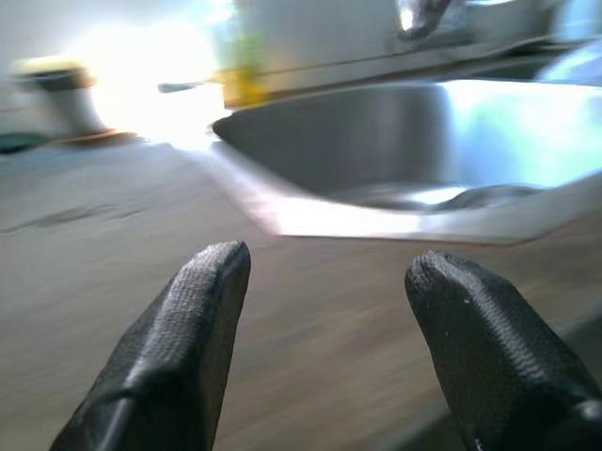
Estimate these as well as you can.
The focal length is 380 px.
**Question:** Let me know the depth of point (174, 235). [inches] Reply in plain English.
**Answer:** Looking through the camera, point (174, 235) is about 7.4 inches away.

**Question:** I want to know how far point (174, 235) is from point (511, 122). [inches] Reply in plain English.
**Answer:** The Euclidean distance from point (174, 235) to point (511, 122) measures 20.2 inches.

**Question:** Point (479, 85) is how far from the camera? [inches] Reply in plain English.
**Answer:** Along the camera's viewing axis, point (479, 85) is 22.0 inches out.

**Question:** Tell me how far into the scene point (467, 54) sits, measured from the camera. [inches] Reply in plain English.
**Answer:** The distance between the camera and point (467, 54) comes out to 31.7 inches.

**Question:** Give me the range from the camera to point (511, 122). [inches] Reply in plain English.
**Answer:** The camera sees point (511, 122) at a depth of 20.9 inches.

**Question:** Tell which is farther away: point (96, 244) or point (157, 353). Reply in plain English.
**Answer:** Of point (96, 244) and point (157, 353), the one sitting further away is point (96, 244).

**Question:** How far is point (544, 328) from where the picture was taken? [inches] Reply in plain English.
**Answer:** The range from the camera to point (544, 328) is 2.5 inches.

